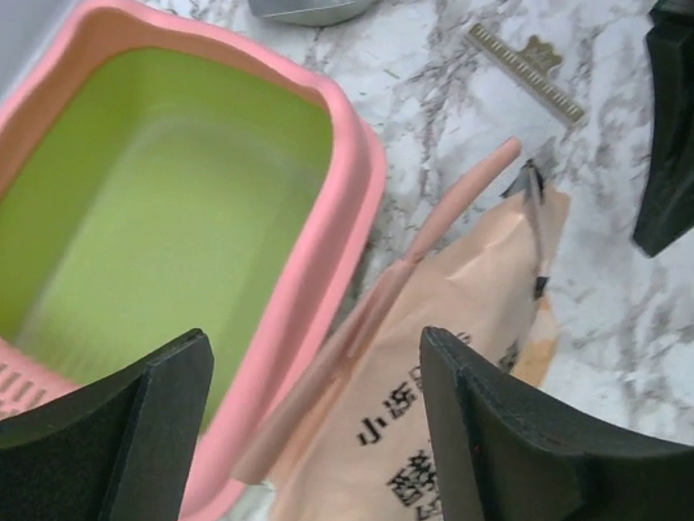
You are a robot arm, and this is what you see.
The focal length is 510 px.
[request] Depth of the litter box at (x=358, y=172) from the viewer?
[reply] 361 mm.
[request] Tell me how far into the scene the spot at pixel (x=490, y=305) sits, measured from the camera.
[reply] 228 mm.
[request] Say whether the spot at pixel (x=409, y=308) is located less than 340 mm from the camera that shot this. Reply YES or NO.
[reply] YES.
[request] Of the two, the spot at pixel (x=395, y=461) and the spot at pixel (x=246, y=163), which is closest to the camera?
[reply] The spot at pixel (x=395, y=461).
